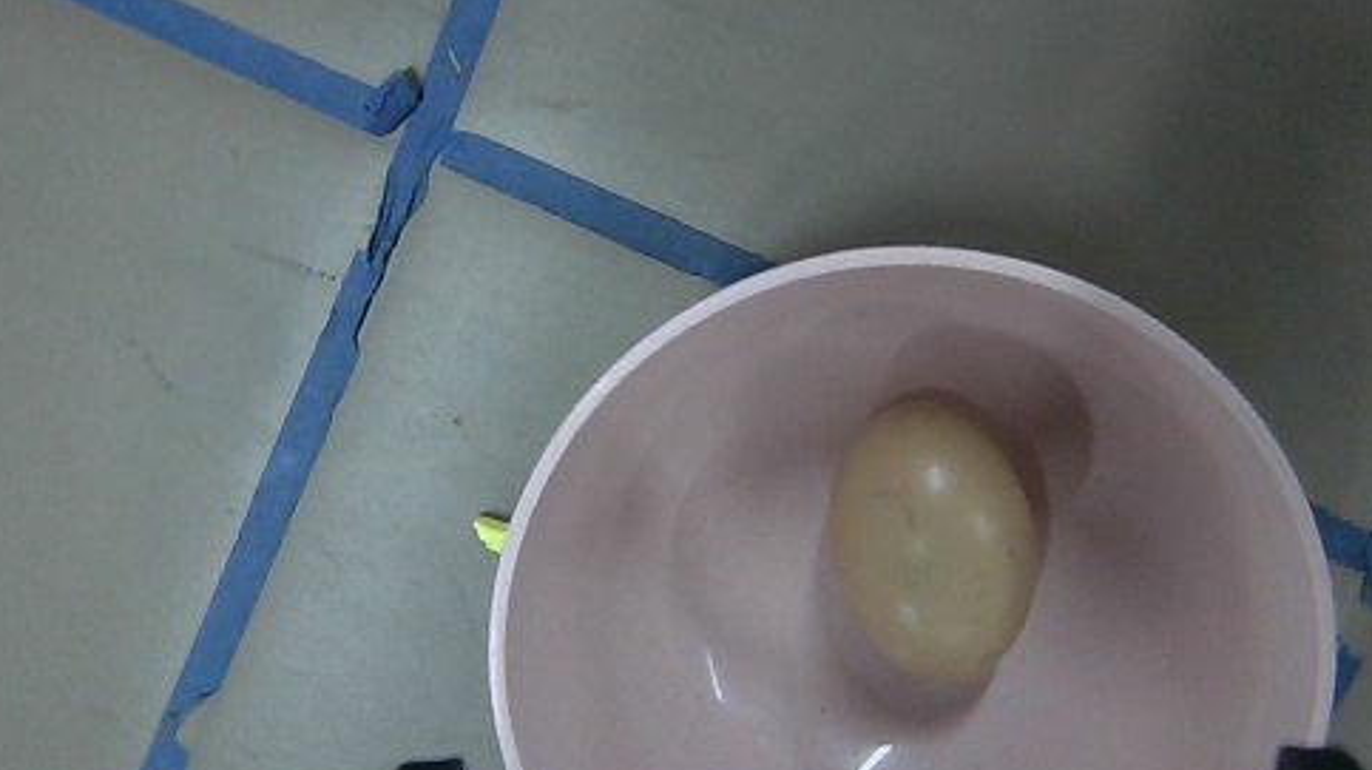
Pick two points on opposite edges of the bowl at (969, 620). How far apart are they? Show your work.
True size ≈ 14.7 cm
Edges: (492, 620), (1333, 620)
Apparent size = 1333 - 492 = 841 px
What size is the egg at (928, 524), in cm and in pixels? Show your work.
True size ≈ 5.7 cm
Edges: (885, 408), (984, 674)
Apparent size = √((984 - 885)² + (674 - 408)²) = 284 px
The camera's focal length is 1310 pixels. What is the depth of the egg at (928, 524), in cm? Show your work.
Depth = focal length · true size / apparent size = 1310 · 5.7 / 284 = 26.3 cm
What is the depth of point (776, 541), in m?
0.29
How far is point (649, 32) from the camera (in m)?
0.29
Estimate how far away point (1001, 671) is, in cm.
29.3
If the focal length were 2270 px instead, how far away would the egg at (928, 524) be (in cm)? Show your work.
Depth = focal length · true size / apparent size = 2270 · 5.7 / 284 = 45.6 cm
